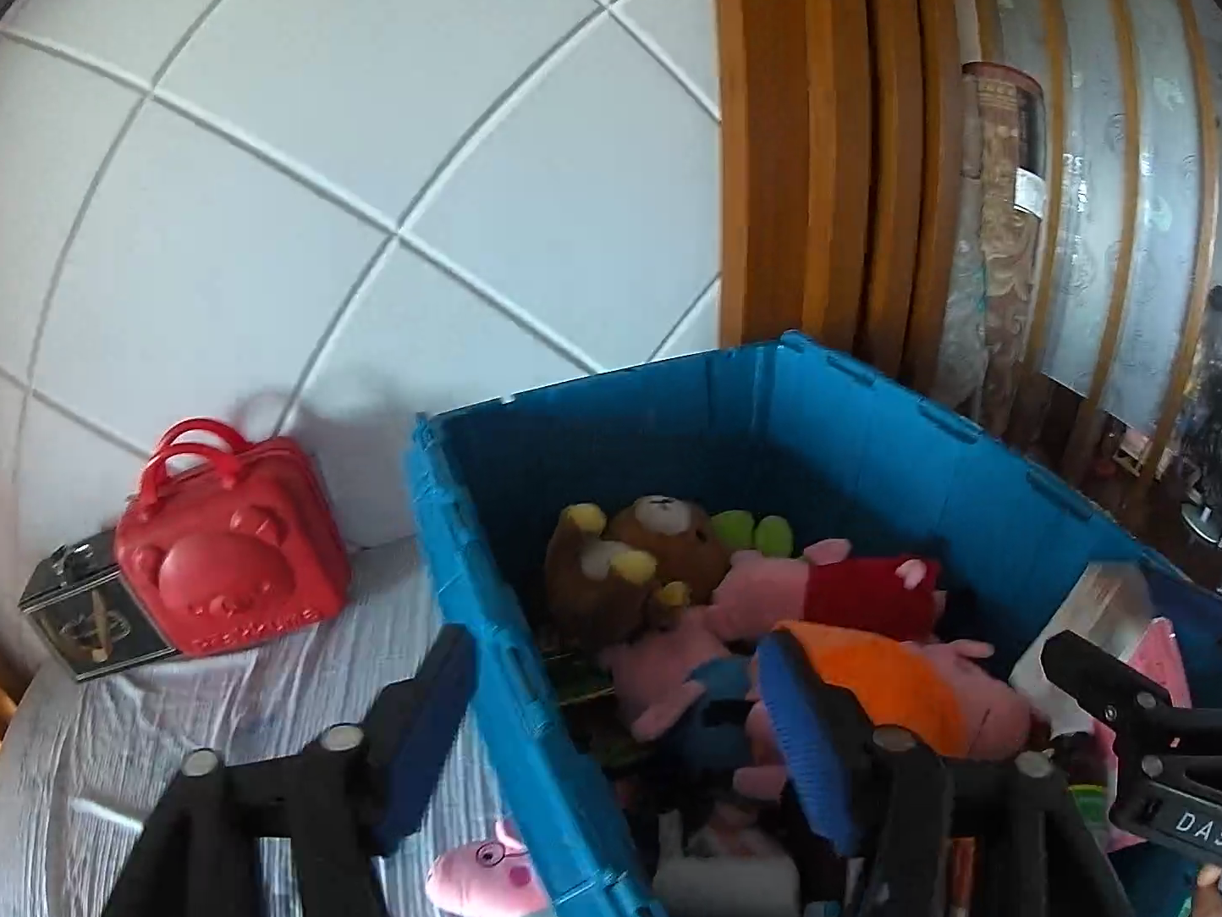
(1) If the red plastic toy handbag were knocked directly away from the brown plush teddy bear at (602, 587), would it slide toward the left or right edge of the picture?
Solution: Left.
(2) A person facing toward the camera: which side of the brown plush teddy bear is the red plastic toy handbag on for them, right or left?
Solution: Right.
